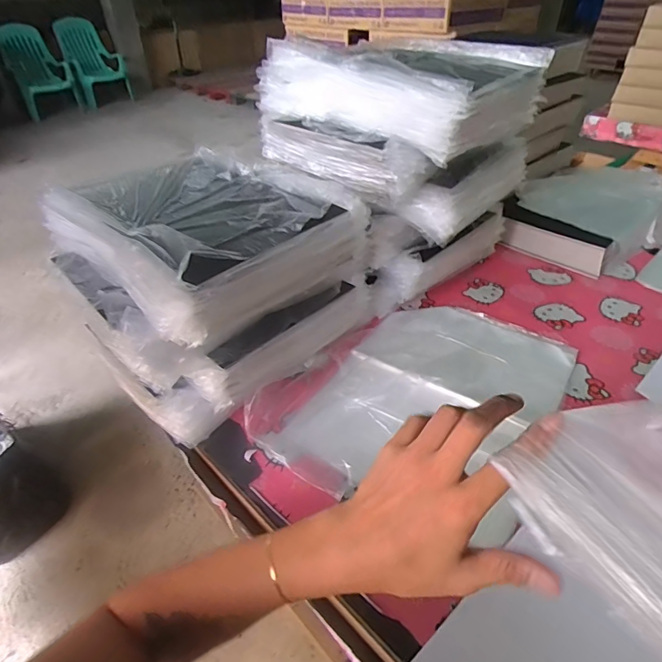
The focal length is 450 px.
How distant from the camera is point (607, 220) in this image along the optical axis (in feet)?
3.397

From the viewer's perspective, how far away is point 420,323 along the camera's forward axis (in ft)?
2.701

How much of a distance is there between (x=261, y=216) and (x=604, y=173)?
39.84 inches

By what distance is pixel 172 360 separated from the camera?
0.550m

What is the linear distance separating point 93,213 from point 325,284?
36.5 cm

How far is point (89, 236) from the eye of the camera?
0.692 m

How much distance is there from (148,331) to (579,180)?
113.4 cm

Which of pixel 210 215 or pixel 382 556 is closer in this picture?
pixel 382 556

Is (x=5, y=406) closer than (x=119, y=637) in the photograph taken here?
No

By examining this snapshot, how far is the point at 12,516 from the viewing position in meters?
1.367

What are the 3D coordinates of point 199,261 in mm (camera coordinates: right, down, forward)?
(-141, -74, 481)

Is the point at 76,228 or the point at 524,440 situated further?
the point at 76,228

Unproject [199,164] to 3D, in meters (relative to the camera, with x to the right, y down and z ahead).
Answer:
(-0.229, -0.290, 0.784)

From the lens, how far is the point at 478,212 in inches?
30.39

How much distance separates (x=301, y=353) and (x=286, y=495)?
0.203 metres

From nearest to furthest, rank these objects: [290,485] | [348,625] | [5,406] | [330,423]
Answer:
[348,625] → [290,485] → [330,423] → [5,406]

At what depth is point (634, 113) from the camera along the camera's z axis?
6.273 ft

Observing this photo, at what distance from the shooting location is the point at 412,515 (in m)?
0.290

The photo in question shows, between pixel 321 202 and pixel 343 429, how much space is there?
1.045 ft

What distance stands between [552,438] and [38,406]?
217.5 centimetres

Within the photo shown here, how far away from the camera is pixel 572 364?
74.1cm

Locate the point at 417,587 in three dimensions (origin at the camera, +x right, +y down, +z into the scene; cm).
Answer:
(5.5, 16.4, 28.5)

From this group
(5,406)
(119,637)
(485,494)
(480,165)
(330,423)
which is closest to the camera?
(485,494)
